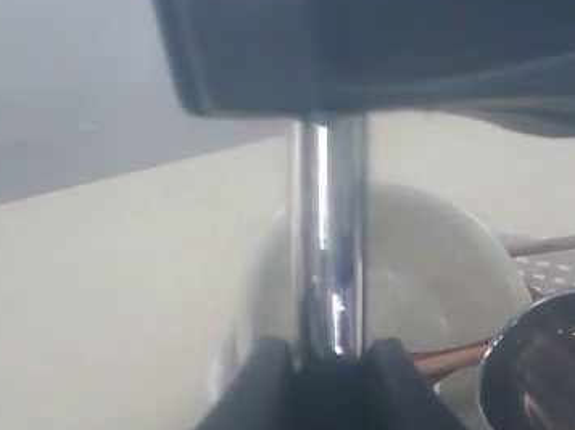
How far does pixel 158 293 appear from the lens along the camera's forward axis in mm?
488

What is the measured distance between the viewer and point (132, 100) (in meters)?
0.71

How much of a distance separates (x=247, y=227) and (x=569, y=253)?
0.23 m

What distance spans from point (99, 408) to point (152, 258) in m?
0.13

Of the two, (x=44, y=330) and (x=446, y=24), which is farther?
(x=44, y=330)

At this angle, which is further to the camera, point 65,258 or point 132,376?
point 65,258

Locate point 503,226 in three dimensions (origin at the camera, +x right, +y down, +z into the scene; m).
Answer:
(0.158, 0.008, 0.572)

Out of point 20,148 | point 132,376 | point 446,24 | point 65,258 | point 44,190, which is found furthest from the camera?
point 20,148

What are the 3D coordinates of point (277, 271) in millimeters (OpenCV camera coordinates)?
(-4, 25, 355)

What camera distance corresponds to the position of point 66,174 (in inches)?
27.91

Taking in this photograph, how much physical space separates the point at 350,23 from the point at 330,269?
0.162 feet

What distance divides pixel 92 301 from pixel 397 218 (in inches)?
7.87

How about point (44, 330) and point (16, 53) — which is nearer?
point (44, 330)

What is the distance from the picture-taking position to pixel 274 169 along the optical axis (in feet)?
2.06

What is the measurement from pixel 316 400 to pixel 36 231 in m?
0.47

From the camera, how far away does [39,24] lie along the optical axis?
2.062 ft

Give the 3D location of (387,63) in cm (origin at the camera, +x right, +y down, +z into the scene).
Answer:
(1.0, -1.5, 7.9)

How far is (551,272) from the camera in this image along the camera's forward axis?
15.77 inches

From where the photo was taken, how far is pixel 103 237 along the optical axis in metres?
0.54

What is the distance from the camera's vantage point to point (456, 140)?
2.240ft

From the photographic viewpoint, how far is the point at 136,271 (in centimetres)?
50.7

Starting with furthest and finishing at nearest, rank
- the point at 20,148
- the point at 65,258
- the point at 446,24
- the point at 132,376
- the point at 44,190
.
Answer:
the point at 20,148
the point at 44,190
the point at 65,258
the point at 132,376
the point at 446,24

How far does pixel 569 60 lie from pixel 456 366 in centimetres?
27.7
